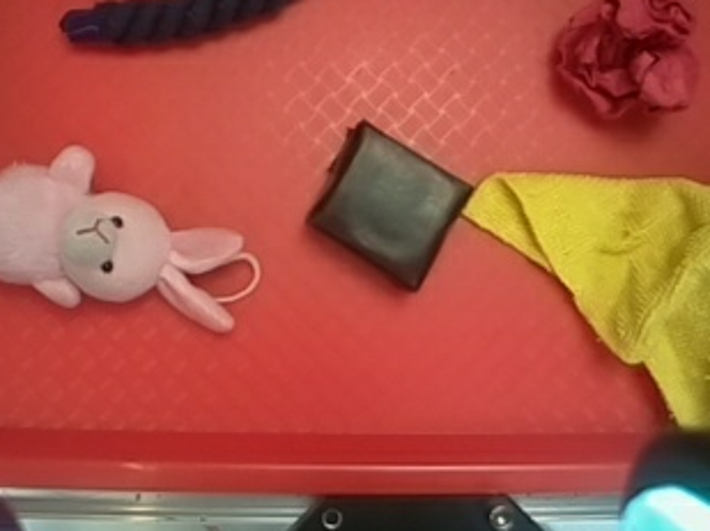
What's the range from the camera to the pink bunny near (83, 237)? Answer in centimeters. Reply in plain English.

The estimated depth of the pink bunny near (83, 237) from the camera is 22.5 cm.

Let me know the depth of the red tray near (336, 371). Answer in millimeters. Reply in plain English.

The red tray near (336, 371) appears at a camera distance of 256 mm.

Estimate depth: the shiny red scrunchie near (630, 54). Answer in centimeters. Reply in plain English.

The shiny red scrunchie near (630, 54) lies at roughly 24.6 cm from the camera.

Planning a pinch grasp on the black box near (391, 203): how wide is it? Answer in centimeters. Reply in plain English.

A grasp on the black box near (391, 203) requires a jaw opening of about 4.1 cm.

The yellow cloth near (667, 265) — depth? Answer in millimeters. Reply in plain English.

The z-distance from the camera to the yellow cloth near (667, 265) is 256 mm.

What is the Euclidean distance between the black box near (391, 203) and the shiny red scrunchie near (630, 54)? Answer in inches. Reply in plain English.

The straight-line distance between the black box near (391, 203) and the shiny red scrunchie near (630, 54) is 3.7 in.

